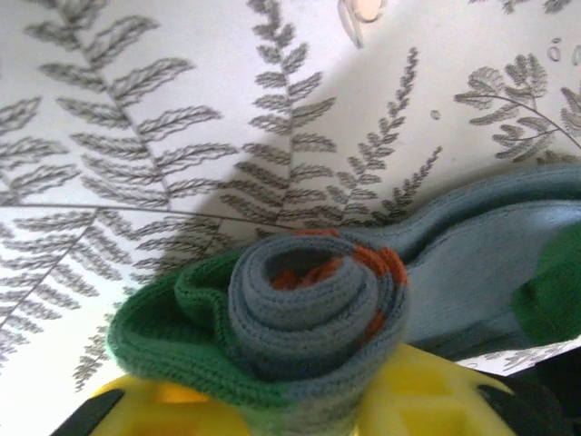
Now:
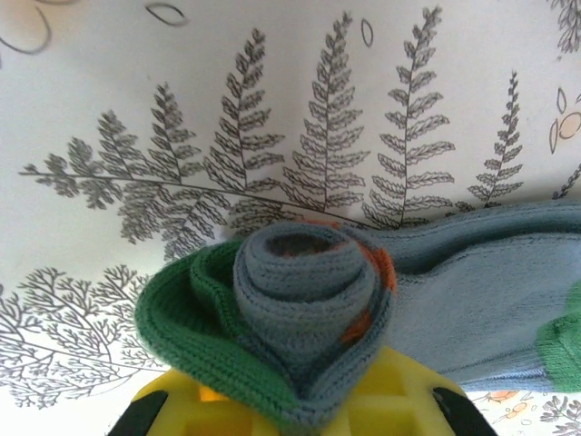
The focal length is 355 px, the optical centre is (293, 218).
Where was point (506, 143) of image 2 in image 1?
[277, 44]
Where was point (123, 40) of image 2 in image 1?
out of view
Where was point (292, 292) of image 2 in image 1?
moved
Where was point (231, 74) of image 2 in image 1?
out of view
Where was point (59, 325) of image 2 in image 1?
out of view
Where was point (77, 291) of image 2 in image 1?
out of view
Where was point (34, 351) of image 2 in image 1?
out of view
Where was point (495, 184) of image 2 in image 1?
[291, 109]
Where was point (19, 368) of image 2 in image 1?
out of view
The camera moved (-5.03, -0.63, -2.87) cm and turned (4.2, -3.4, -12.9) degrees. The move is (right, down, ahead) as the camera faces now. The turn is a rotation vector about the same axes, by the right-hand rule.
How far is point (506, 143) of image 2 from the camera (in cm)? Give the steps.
Same point in image 1: (277, 44)
Lens distortion: small
With the camera's turn undone = (277, 44) rotated by (-4.2, 3.4, 12.9) degrees = (333, 78)
Disparity in x = 333 - 506 = -173 px
Pixels from centre = 333 - 293 = 40 px
Depth = (focal length · move right - pixels from centre · move ahead) / disparity = (355 · (-5.03) - 40 · (-2.87)) / (-173) = (-1785.65 - (-114.8)) / (-173) = -1670.85 / (-173) = 9.7 cm
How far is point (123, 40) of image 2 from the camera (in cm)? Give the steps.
Same point in image 1: out of view, so can't triangulate
Depth by eye ≈ 6.3 cm
